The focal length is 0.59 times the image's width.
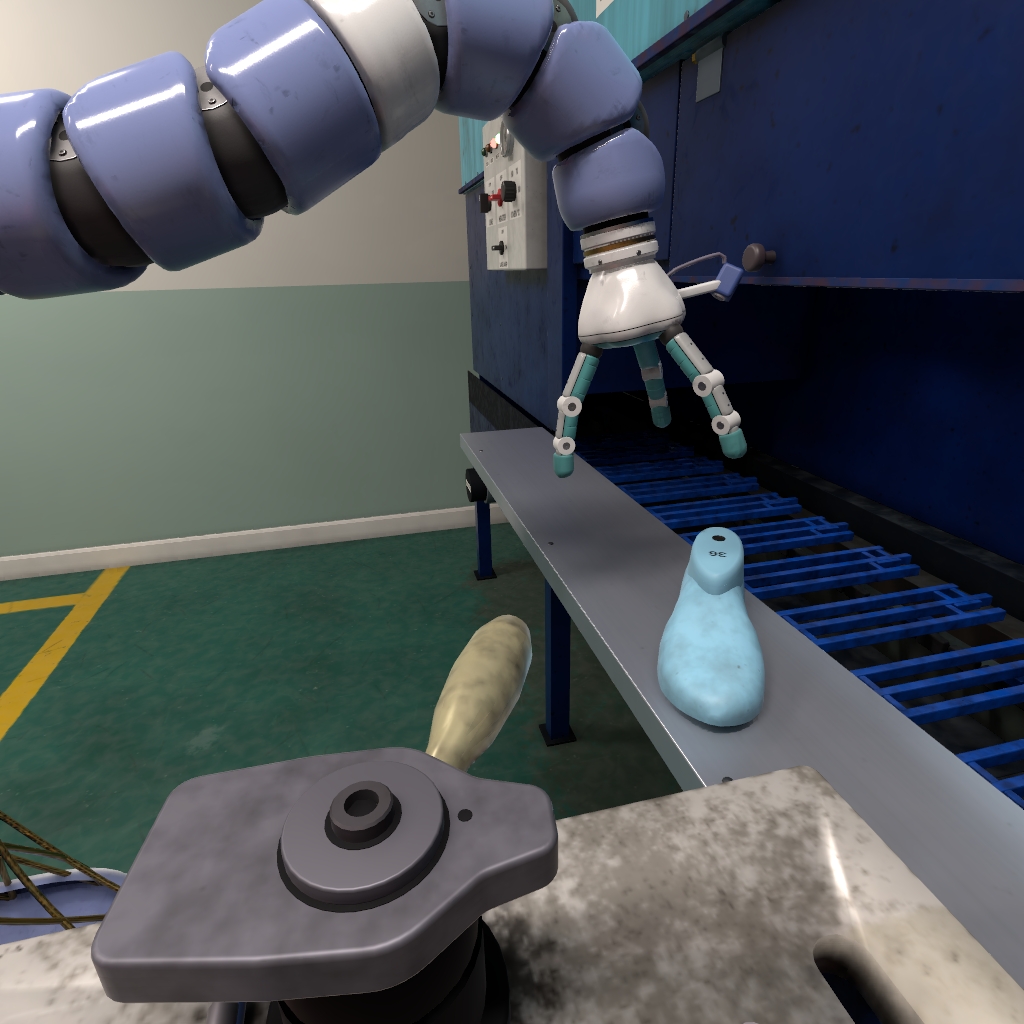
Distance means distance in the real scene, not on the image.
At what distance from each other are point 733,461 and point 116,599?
7.460ft

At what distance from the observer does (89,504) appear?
2.552 m

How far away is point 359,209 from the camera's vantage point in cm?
241.4

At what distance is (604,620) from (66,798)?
60.85 inches

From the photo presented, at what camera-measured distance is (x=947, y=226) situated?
1.428 feet

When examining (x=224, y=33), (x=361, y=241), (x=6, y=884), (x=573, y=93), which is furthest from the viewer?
(x=361, y=241)

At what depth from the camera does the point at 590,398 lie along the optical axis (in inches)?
93.07

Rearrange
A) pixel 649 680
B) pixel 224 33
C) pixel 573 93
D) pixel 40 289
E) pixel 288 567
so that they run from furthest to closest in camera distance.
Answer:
pixel 288 567 → pixel 649 680 → pixel 573 93 → pixel 40 289 → pixel 224 33

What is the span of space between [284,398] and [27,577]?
1.293 m

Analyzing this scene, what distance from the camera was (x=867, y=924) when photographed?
216mm

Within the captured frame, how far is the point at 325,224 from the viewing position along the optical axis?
2.404 meters

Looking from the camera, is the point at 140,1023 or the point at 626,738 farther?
the point at 626,738

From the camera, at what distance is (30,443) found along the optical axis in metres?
2.424

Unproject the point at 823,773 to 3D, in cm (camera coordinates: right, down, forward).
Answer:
(21.1, 17.7, 42.3)

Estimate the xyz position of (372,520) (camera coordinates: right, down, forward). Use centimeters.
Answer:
(-63.7, 3.9, 285.1)

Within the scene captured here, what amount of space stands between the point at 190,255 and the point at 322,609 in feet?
6.655

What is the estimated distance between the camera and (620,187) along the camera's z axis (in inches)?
17.84

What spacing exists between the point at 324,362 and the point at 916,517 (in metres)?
2.180

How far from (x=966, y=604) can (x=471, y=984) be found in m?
0.964

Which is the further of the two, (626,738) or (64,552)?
(64,552)

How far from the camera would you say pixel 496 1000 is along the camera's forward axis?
0.184 meters

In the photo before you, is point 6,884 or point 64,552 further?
point 64,552

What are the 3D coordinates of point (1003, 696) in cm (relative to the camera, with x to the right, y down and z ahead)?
(54.4, 20.4, 69.1)
